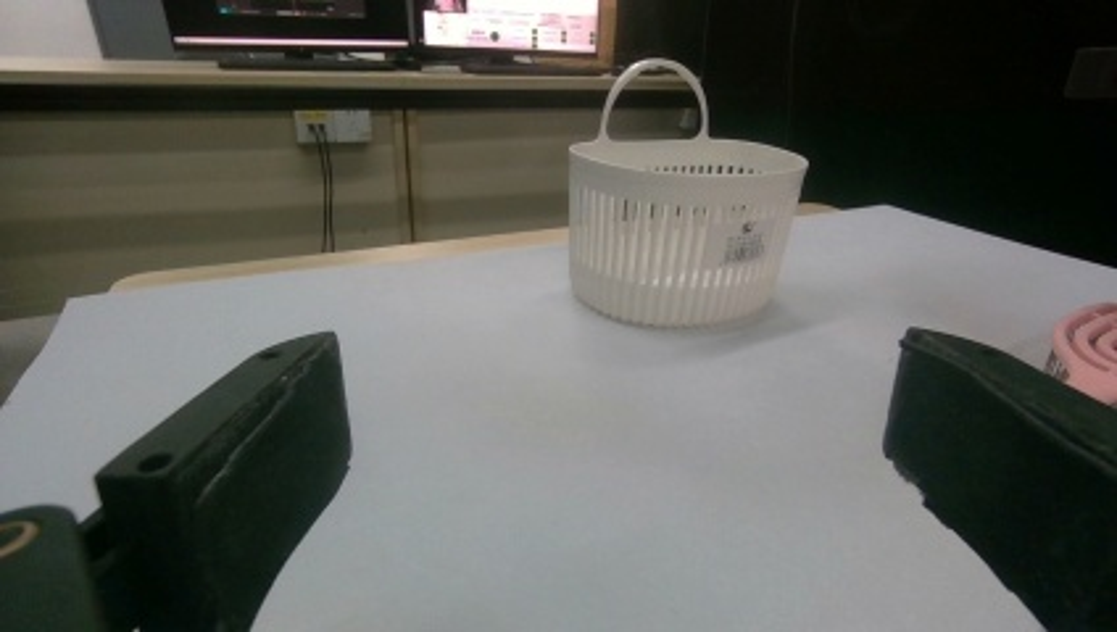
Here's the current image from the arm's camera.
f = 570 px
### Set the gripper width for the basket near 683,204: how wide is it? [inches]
5.6

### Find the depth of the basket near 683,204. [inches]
12.7

